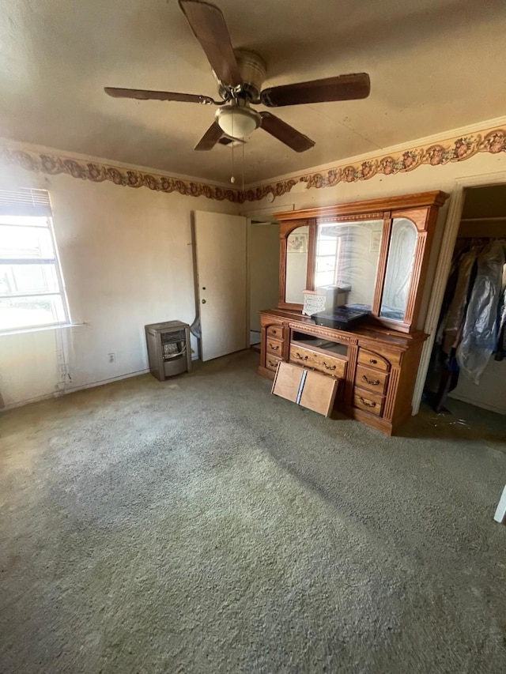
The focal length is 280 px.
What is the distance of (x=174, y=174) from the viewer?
3234 millimetres

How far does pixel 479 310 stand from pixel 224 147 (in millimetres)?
2652

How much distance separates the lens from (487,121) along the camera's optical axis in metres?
1.90

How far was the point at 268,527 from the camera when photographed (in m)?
1.53

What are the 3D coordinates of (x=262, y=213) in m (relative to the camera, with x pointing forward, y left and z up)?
(3.72, -0.13, 1.67)

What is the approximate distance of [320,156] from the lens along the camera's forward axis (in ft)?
8.63

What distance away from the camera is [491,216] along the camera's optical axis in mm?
2557

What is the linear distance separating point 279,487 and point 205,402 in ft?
4.05

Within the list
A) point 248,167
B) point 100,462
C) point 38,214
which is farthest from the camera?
point 248,167

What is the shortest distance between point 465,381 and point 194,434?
2.76 metres

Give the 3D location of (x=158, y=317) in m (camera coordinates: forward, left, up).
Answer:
(3.52, 1.21, 0.25)

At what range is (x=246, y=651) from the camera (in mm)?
1052

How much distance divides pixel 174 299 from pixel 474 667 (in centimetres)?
361

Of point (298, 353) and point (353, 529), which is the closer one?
point (353, 529)

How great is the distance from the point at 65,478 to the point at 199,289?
242 centimetres

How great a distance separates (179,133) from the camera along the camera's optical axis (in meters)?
2.14

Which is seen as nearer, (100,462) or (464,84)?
(464,84)

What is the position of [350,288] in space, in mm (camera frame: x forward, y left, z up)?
(2803, -994, 491)

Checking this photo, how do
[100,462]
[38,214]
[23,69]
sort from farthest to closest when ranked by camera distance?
1. [38,214]
2. [100,462]
3. [23,69]

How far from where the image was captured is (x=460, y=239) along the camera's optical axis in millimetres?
2602

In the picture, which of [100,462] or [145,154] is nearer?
[100,462]

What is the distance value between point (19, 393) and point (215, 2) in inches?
129

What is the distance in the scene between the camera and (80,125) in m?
2.03
